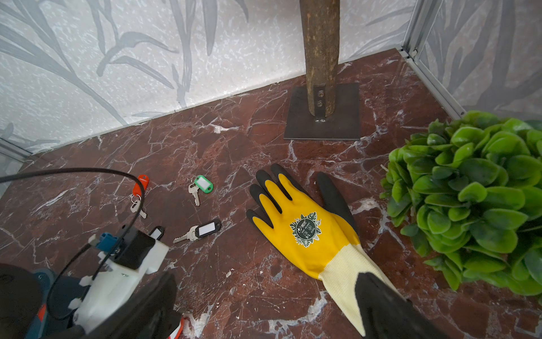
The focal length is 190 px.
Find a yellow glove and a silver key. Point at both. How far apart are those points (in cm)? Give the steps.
Yellow glove: pixel (309, 231), depth ≈ 27.0 cm
Silver key: pixel (192, 188), depth ≈ 39.0 cm
Gap in the image plane ≈ 21.5 cm
Depth gap = 39.0 − 27.0 = 12.0 cm
Straight-line distance = √(gap in the image plane² + depth gap²) = √(21.5² + 12.0²) = 24.6 cm
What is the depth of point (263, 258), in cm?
29.5
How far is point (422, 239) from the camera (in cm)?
19.0
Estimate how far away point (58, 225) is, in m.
0.436
